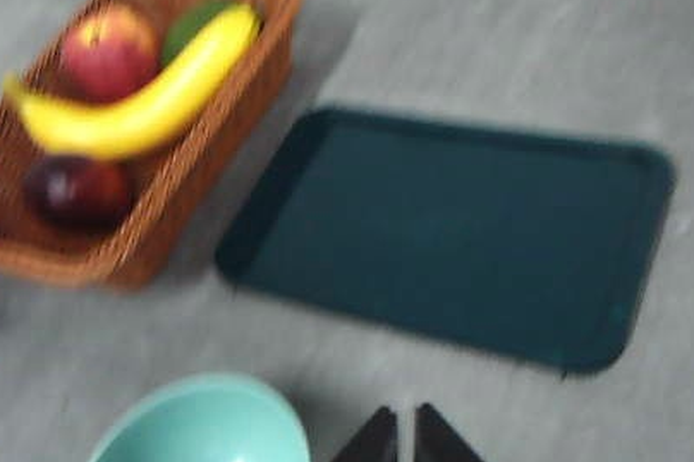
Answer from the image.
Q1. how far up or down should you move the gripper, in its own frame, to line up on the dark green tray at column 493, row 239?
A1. Down by 9.4 centimetres.

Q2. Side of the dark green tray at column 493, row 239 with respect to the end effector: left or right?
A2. right

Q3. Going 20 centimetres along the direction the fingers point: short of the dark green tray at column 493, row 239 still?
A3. Yes.

